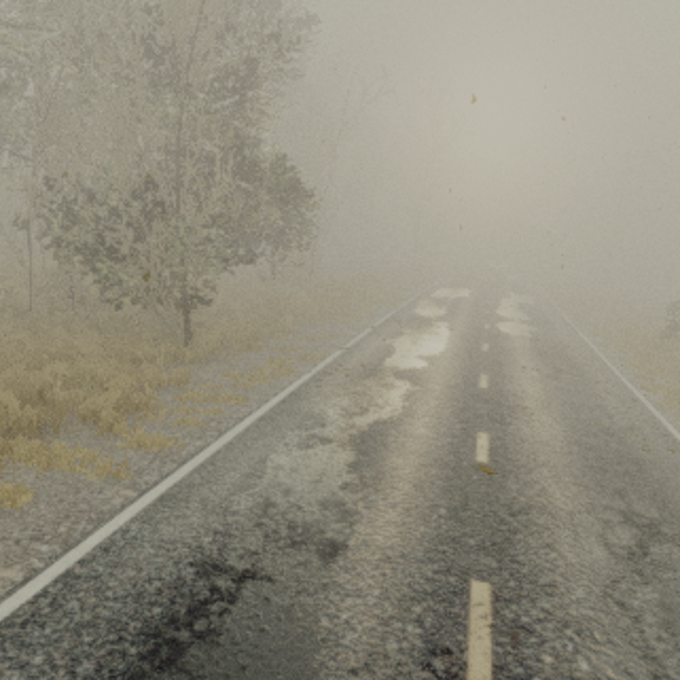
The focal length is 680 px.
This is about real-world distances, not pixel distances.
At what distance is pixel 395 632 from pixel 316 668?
81 cm

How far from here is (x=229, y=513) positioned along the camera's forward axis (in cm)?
721

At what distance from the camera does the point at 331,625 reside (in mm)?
5323

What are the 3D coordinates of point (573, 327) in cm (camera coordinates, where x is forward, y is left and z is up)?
(2865, -971, 49)

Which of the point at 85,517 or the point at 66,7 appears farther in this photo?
the point at 66,7

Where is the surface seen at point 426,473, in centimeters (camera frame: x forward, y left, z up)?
(895, -113, -177)

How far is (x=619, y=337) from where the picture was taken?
90.8ft

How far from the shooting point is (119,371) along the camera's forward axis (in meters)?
12.0

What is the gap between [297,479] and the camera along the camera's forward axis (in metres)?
8.32

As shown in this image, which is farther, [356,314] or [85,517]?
[356,314]

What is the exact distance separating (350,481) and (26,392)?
18.8 ft

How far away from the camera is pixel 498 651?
17.2ft

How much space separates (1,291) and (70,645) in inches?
634

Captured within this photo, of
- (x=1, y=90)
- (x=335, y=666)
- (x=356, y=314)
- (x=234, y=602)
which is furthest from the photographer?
(x=356, y=314)

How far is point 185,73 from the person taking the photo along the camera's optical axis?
45.8ft

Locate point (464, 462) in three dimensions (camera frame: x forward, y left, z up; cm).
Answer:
(953, -174, -174)

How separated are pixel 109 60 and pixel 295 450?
1003cm

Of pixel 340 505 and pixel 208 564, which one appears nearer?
pixel 208 564

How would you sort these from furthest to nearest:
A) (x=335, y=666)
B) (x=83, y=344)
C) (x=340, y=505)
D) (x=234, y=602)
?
1. (x=83, y=344)
2. (x=340, y=505)
3. (x=234, y=602)
4. (x=335, y=666)

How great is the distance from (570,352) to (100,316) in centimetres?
1396

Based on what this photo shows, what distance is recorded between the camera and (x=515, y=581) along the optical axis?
636 cm

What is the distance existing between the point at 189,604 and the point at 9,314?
13016 millimetres

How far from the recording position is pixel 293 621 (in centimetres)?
532
